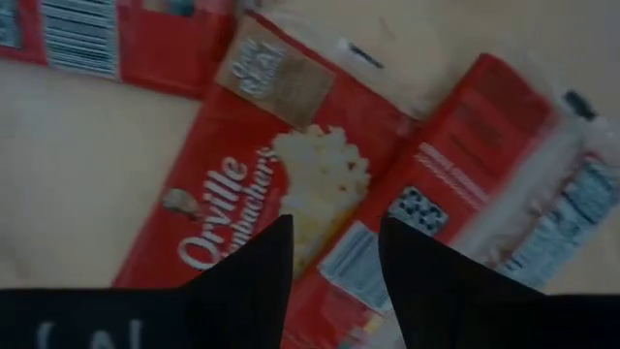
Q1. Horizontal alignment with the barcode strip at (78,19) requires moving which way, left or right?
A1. Left, that's it.

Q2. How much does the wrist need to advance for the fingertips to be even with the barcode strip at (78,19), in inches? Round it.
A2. About 2in along the axis.

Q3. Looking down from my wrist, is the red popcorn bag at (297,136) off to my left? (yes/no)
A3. Yes

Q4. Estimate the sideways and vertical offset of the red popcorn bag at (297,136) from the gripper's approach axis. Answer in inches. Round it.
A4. The gripper should go 1in to the left and 1in up.

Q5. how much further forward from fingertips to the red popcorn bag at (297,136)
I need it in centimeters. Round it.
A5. Around 5cm to go.

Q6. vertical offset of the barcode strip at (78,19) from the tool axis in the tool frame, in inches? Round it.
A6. The up/down offset of the barcode strip at (78,19) from the tool axis, in the gripper frame, is 3in up.

